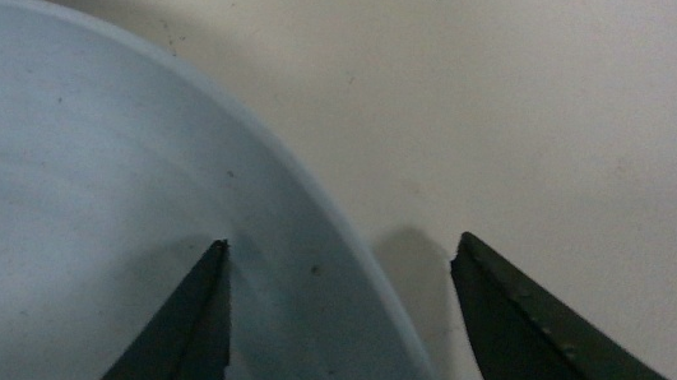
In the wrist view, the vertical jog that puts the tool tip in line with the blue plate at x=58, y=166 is 0.5cm up.
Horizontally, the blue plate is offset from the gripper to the left.
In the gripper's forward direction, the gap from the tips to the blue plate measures 2.1cm.
